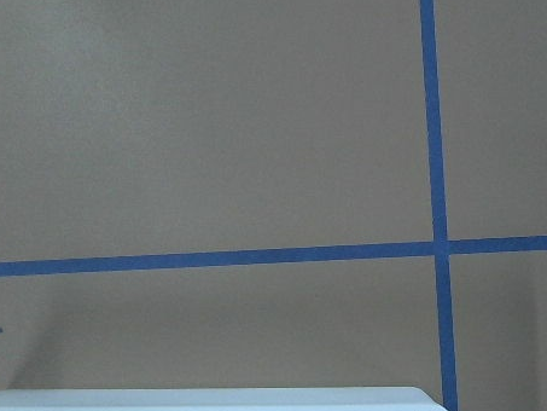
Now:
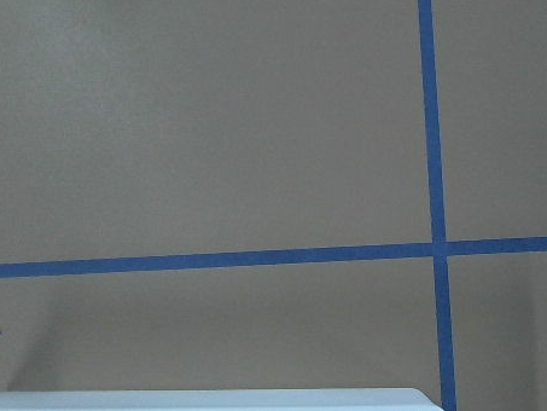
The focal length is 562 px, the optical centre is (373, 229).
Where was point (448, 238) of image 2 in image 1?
[450, 237]
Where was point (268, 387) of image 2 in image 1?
[269, 386]
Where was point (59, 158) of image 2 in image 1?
[60, 157]
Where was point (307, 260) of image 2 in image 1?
[308, 259]
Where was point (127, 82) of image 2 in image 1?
[128, 81]
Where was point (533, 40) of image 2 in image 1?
[534, 39]
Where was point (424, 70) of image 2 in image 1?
[425, 69]
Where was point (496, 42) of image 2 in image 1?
[498, 41]
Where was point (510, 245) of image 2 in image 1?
[511, 244]
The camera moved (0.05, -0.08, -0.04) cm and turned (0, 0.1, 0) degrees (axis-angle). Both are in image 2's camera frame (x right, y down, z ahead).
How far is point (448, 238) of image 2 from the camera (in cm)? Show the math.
Match in image 1: (450, 237)
Lens distortion: small
With the camera's turn undone = (450, 237) rotated by (0, -0.1, 0) degrees = (449, 237)
Shift in x = 449 - 448 = 1 px, too small to triangulate
Estimated depth ≈ 39.5 cm
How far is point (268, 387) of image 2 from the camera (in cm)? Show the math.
Match in image 1: (269, 386)
Lens distortion: small
With the camera's turn undone = (269, 386) rotated by (0, -0.1, 0) degrees = (268, 386)
Shift in y = 386 - 387 = -1 px, too small to triangulate
Estimated depth ≈ 39.1 cm
